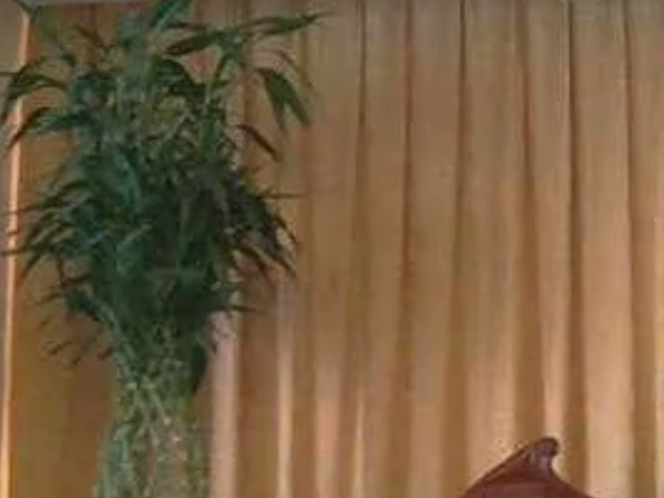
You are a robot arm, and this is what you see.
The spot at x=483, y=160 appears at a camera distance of 3.2 m.
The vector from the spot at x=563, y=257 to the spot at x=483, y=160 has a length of 0.4 m.
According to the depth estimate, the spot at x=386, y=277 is 3.2 m from the camera.
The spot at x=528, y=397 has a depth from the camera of 3.1 m.
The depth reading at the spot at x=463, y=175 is 3.2 m.
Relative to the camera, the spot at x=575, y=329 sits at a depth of 3.1 m.
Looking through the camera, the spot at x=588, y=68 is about 3.2 m away.
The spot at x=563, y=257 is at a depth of 3.1 m.
